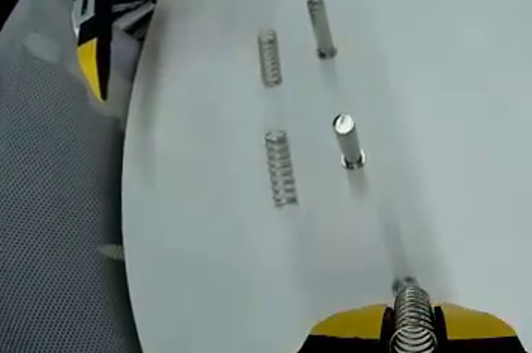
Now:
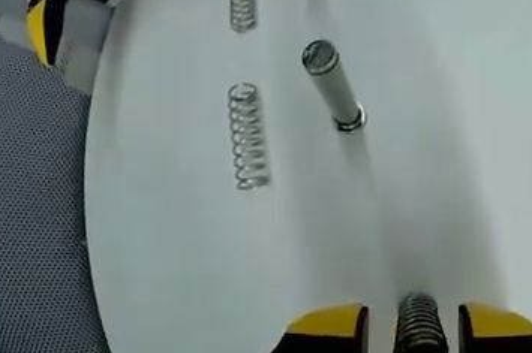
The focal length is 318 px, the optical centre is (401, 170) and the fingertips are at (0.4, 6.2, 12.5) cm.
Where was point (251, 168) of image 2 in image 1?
[283, 191]
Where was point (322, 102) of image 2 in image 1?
[339, 149]
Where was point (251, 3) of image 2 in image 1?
[275, 62]
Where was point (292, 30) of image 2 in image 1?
[309, 88]
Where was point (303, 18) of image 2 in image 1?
[318, 80]
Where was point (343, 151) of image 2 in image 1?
[350, 183]
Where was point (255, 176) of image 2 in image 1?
[287, 197]
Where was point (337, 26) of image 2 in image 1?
[347, 90]
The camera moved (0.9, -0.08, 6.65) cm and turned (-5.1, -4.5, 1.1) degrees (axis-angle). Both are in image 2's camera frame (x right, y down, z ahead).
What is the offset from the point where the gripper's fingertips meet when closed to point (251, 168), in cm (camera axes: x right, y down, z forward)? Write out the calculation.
In image 1: (283, 191)
Lens distortion: significant, but it mostly cancels in the depth
Without the rotation = (283, 191) rotated by (5.1, 4.5, -1.1) degrees = (311, 164)
Shift in x = 311 − 251 = 60 px
Pixels from centre = 311 − 401 = -90 px
Depth = (focal length × move right − pixels from centre × move ahead) / shift = (318 × 0.9 − (-90) × 6.65) / 60 = (286.2 − (-598.5)) / 60 = 884.7 / 60 = 14.7 cm
Right of the camera ≈ -7.6 cm
Down from the camera ≈ -0.1 cm
From the fingertips = (right, down, depth) − fingertips = (-7.6, -0.1, 14.7) − (0.4, 6.2, 12.5) = (-8.0, -6.3, 2.2) cm
Between the fingers? no
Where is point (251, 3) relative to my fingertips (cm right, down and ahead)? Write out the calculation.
In image 1: (275, 62)
Lens distortion: too large to triangulate
Estimated depth ≈ 16.4 cm
Right of the camera ≈ -9.5 cm
Down from the camera ≈ -10.5 cm
From the fingertips = (right, down, depth) − fingertips = (-9.5, -10.5, 16.4) − (0.4, 6.2, 12.5) = (-9.9, -16.7, 3.9) cm
Between the fingers? no
